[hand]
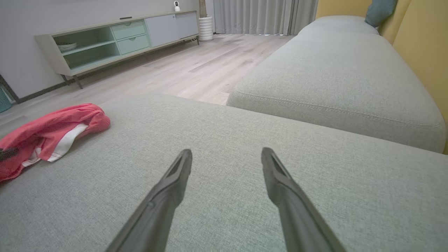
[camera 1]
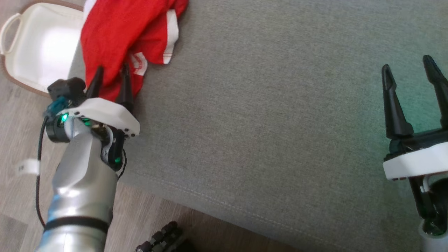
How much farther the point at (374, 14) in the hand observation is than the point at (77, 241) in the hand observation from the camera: 104.4 centimetres.
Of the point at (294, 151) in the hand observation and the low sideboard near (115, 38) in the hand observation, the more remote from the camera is the low sideboard near (115, 38) in the hand observation.
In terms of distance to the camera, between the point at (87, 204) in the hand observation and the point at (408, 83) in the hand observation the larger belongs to the point at (408, 83) in the hand observation.
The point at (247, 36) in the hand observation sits 321.7 centimetres from the camera.
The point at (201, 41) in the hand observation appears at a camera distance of 314.8 centimetres.
